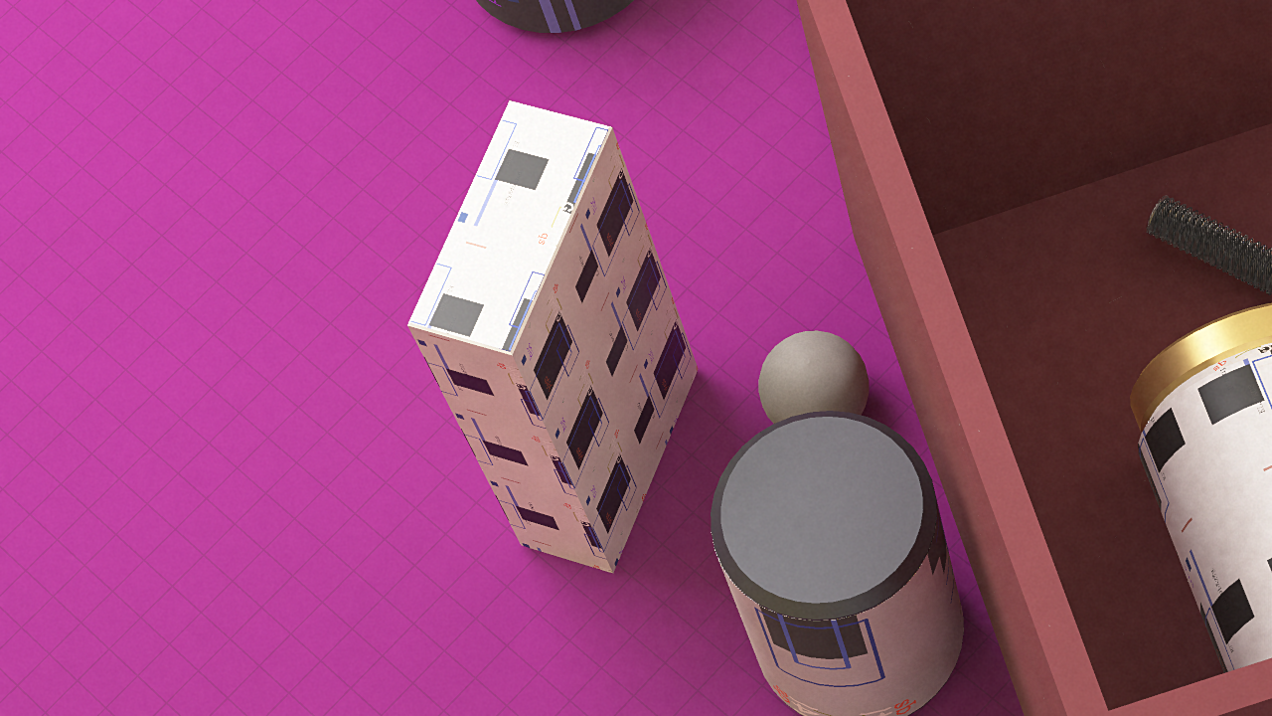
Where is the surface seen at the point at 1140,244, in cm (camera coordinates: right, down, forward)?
(18.5, -4.2, 121.9)

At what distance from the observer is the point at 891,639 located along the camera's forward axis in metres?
1.091

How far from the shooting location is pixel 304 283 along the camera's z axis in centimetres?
127.7

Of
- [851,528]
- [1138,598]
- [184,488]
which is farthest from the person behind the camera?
[184,488]

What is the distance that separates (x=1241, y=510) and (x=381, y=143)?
0.392 m

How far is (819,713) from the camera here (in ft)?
3.760

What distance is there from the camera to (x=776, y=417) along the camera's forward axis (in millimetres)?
1188

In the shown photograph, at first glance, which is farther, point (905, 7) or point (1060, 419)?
point (1060, 419)

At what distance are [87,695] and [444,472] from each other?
15.4cm

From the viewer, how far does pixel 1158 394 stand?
3.669 ft

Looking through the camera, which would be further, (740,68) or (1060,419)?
(740,68)

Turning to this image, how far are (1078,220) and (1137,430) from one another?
8.9 cm

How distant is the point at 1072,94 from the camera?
3.858 feet

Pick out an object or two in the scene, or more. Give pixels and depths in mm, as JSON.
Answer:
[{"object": "can", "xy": [839, 566], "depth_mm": 1066}]

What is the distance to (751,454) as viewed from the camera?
3.573 feet

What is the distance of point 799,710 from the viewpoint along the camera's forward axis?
3.788 feet

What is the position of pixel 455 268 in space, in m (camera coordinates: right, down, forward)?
(-0.058, -0.029, 1.060)

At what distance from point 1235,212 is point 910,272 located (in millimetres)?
273
